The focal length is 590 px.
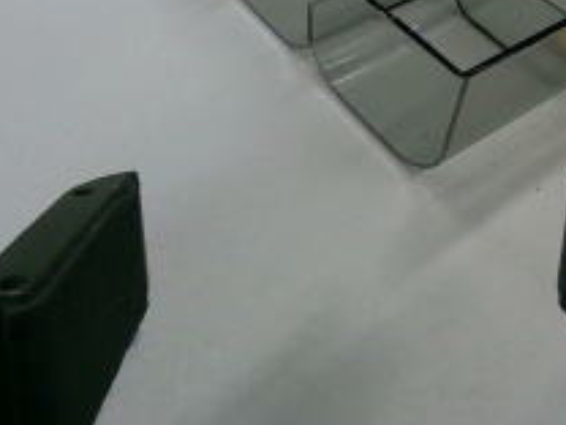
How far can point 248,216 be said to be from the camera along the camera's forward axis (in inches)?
6.47

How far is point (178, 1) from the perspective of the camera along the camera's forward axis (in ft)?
0.715

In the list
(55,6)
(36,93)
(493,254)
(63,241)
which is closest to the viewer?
(63,241)

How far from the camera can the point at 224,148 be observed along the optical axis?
0.584 ft

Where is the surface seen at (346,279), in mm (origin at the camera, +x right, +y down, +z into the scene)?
(17, 17, 153)

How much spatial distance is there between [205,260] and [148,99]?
0.063m

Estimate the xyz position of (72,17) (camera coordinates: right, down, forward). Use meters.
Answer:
(-0.077, -0.072, 0.215)

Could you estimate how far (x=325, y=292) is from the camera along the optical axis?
0.151 metres

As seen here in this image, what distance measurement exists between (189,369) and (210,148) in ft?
0.219

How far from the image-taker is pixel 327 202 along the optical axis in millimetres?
166

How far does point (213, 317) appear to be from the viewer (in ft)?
0.487

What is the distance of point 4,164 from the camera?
0.580 feet

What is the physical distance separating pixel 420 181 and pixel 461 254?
25 millimetres

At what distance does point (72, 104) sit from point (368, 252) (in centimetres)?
10.6

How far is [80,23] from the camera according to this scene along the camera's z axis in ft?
0.697

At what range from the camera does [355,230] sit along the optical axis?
161 millimetres

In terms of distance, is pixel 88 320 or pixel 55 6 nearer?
pixel 88 320

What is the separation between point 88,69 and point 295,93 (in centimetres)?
7.1

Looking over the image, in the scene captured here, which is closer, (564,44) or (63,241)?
(63,241)

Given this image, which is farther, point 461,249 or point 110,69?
point 110,69

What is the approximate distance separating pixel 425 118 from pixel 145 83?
96mm

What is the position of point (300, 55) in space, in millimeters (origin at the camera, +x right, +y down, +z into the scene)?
(6, -54, 200)

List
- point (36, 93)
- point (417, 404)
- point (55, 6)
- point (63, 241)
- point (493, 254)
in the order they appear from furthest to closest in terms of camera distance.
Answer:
1. point (55, 6)
2. point (36, 93)
3. point (493, 254)
4. point (417, 404)
5. point (63, 241)
